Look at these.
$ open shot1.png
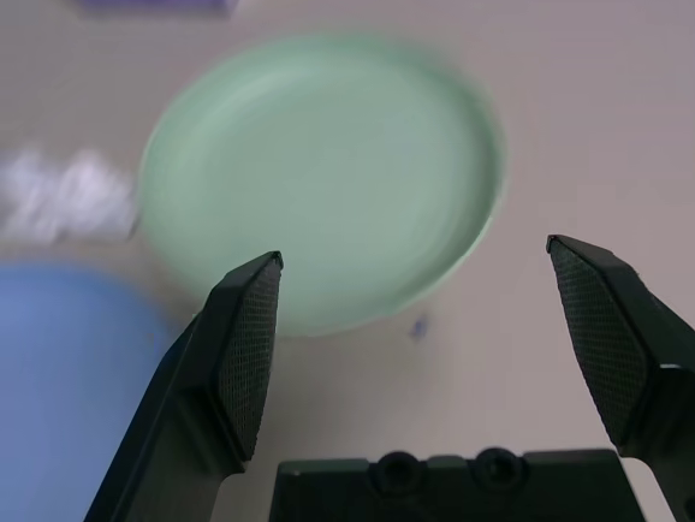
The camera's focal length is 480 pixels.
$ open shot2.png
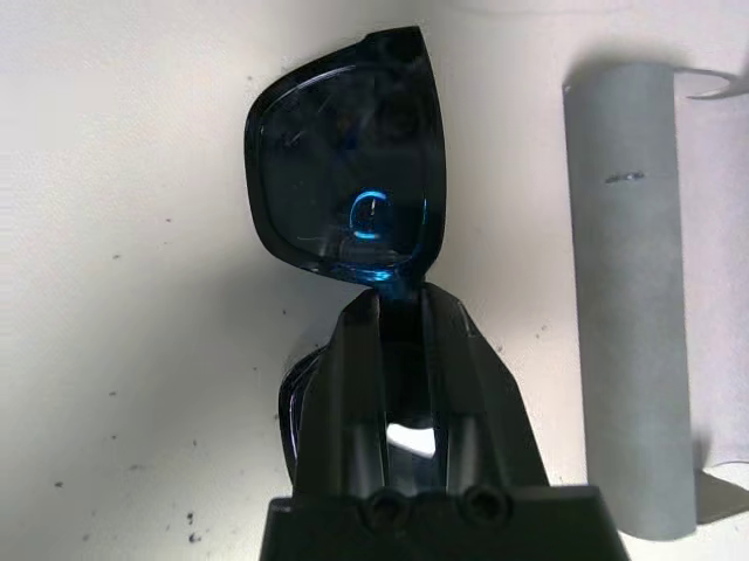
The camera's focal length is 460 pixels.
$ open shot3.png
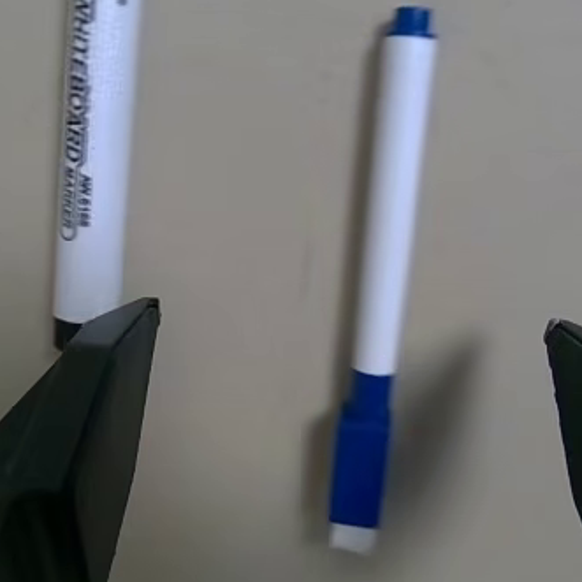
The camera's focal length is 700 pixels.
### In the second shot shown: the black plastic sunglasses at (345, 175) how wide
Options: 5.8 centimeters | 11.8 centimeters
5.8 centimeters

